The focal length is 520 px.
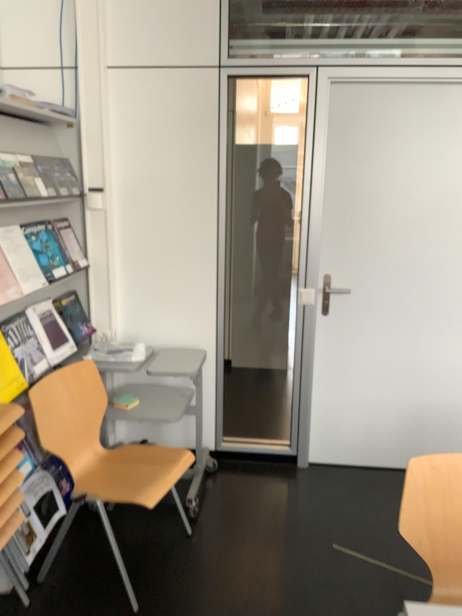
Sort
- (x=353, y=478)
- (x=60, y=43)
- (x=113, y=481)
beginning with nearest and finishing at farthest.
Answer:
(x=113, y=481), (x=60, y=43), (x=353, y=478)

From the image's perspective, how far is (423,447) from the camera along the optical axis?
9.67 ft

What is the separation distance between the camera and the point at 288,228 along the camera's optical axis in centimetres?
424

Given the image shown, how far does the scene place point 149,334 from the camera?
2891mm

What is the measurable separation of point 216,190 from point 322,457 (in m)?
1.64

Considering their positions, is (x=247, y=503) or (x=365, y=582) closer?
(x=365, y=582)

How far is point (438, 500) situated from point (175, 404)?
1.46 meters

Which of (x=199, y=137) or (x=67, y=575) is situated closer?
(x=67, y=575)

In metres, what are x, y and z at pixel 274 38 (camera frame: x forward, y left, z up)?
(3.43, -0.29, 1.74)

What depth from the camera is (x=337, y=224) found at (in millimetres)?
2703

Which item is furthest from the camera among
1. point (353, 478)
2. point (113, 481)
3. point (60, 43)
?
point (353, 478)

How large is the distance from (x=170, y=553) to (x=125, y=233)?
1.58m

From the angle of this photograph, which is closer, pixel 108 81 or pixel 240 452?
pixel 108 81

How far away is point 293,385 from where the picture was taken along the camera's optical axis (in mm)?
2883

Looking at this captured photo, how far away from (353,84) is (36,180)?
157 centimetres

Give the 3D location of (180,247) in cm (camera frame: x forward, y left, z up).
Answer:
(276, 26, 28)

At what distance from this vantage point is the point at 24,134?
2.25 meters

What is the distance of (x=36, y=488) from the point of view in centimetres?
235

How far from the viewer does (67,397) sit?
2.19 m

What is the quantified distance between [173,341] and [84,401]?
72 cm

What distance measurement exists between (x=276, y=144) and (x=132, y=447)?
266 cm

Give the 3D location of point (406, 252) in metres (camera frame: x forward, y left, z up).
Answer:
(2.70, -0.92, 0.25)

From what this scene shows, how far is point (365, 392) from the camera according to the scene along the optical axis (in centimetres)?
289
